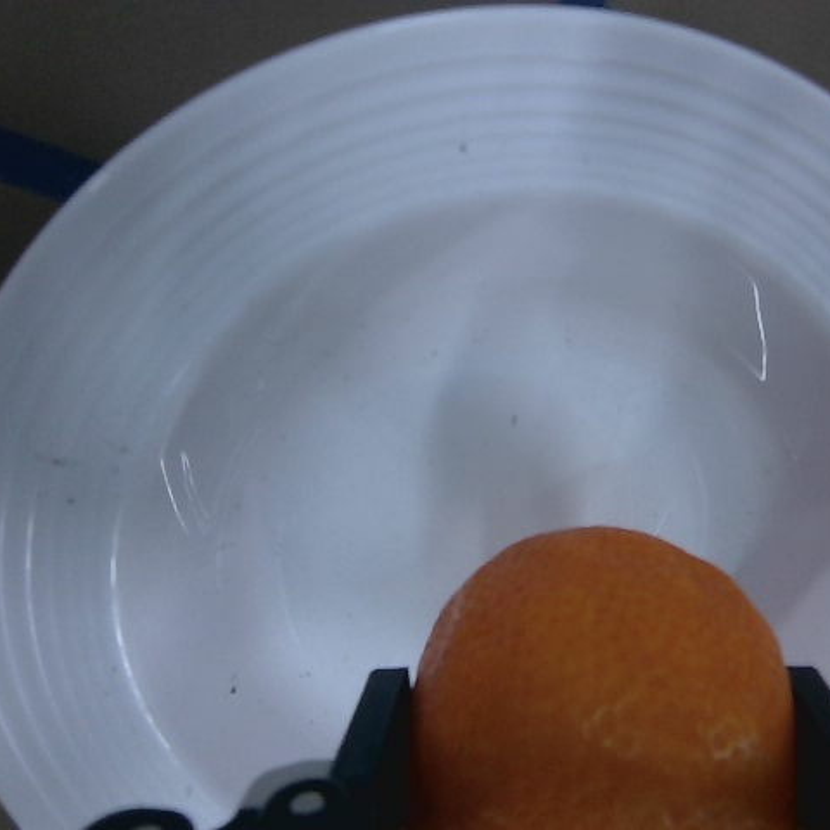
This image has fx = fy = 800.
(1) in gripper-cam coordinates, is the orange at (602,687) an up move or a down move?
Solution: up
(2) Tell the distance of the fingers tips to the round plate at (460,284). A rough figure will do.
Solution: 9 cm
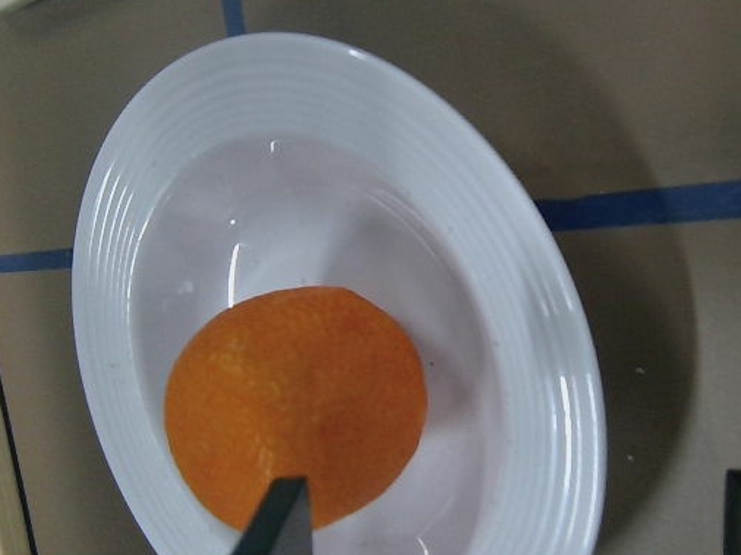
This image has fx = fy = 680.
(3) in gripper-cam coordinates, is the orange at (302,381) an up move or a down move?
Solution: up
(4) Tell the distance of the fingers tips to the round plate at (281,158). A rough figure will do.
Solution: 12 cm
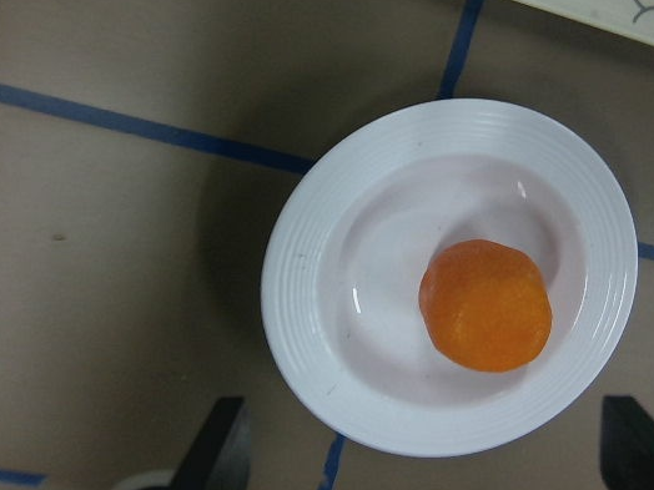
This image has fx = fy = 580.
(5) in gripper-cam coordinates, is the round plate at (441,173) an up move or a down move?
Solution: up
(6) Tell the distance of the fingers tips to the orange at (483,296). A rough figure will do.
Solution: 15 cm
